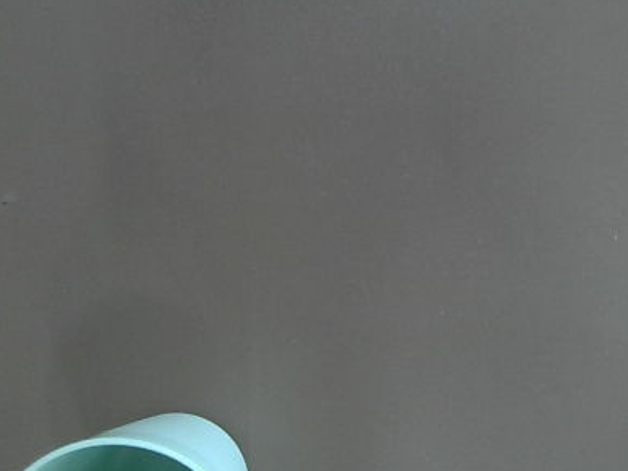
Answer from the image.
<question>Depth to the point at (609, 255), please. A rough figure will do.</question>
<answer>roughly 30 cm</answer>
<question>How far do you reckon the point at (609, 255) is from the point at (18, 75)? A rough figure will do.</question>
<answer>roughly 25 cm</answer>
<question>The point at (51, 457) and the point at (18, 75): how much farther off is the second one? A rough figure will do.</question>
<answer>roughly 9 cm</answer>
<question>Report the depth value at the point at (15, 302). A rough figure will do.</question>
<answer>roughly 31 cm</answer>
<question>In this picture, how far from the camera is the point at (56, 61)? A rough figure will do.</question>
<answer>roughly 31 cm</answer>
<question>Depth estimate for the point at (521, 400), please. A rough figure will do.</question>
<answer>roughly 30 cm</answer>
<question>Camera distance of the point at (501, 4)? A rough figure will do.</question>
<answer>roughly 30 cm</answer>
